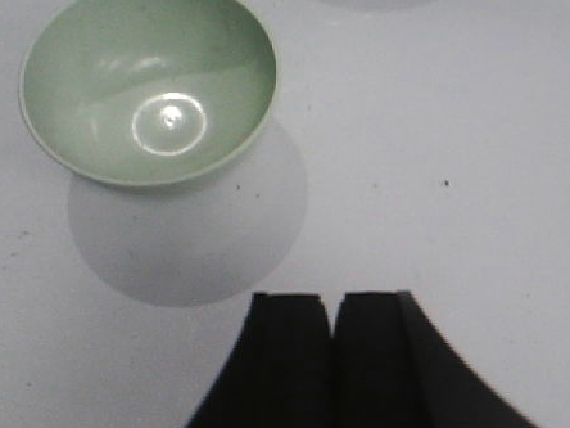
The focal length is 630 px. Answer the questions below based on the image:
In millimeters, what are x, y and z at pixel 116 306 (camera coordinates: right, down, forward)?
(-89, 49, 347)

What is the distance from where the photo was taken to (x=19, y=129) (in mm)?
388

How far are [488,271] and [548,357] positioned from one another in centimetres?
5.4

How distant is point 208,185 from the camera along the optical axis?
1.226 feet

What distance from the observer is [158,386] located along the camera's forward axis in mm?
332

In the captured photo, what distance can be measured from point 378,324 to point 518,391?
0.26m

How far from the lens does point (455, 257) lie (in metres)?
0.36

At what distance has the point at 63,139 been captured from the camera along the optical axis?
359 mm

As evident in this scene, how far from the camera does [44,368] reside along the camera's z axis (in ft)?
1.10

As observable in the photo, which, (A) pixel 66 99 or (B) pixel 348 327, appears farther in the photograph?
(A) pixel 66 99

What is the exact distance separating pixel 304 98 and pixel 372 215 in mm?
90

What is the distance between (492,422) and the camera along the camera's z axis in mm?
80

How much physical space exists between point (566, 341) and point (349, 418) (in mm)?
295

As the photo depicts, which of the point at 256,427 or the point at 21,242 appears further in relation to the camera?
the point at 21,242

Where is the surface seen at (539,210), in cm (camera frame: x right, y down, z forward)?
(15.1, -0.2, 36.9)

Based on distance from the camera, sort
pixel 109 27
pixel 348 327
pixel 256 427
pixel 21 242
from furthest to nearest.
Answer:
1. pixel 109 27
2. pixel 21 242
3. pixel 348 327
4. pixel 256 427

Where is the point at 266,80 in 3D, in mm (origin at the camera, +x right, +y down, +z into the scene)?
(-11, -78, 365)

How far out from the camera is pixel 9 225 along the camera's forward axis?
1.193 feet

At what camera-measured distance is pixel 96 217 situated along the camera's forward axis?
366mm

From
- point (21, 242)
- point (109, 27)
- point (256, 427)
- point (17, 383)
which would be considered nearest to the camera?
point (256, 427)

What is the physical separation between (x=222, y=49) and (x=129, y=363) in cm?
19.1

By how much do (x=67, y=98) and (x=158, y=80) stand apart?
5.6 centimetres

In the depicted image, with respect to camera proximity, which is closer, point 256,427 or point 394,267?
point 256,427
